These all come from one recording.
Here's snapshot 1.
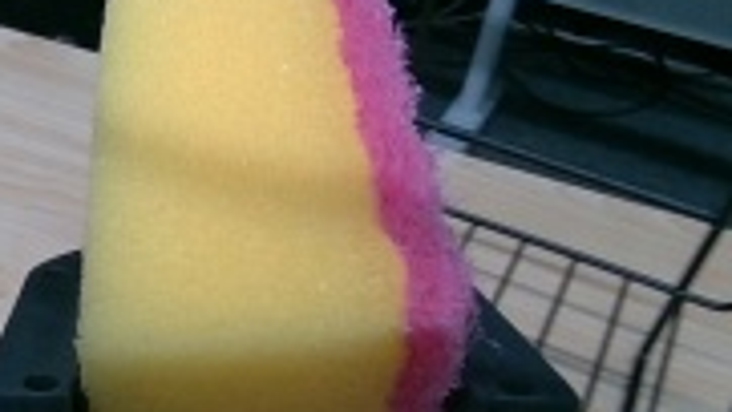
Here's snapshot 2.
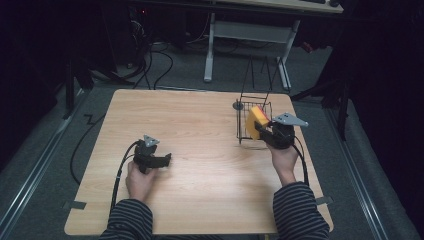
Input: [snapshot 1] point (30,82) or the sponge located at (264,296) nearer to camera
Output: the sponge located at (264,296)
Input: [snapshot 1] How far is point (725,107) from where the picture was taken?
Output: 77.7in
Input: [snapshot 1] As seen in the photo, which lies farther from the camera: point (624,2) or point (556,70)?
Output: point (556,70)
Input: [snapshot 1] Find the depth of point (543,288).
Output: 14.3in
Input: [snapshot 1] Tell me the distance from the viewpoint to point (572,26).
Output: 78.4in
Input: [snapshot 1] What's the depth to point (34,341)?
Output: 3.0in
